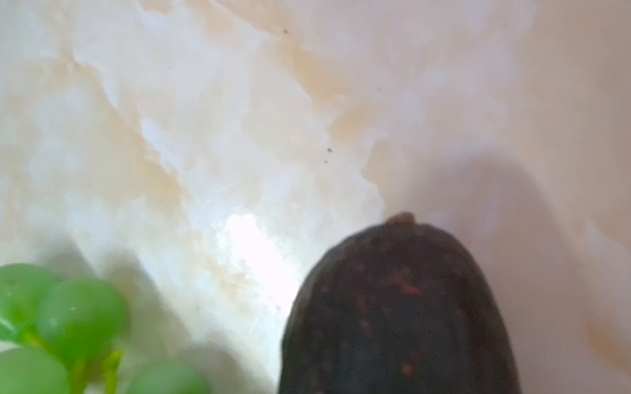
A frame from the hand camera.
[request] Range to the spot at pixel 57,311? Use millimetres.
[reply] Approximately 128 mm.
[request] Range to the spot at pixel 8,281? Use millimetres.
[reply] Approximately 137 mm.
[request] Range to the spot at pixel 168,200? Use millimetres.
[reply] Approximately 138 mm.
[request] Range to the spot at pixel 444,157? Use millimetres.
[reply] Approximately 110 mm.
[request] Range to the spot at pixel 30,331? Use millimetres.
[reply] Approximately 133 mm.
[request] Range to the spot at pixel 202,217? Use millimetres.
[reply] Approximately 135 mm.
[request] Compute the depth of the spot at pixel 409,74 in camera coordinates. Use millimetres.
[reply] I'd estimate 113 mm.
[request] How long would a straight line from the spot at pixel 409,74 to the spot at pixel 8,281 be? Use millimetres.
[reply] Best guess: 112 mm.
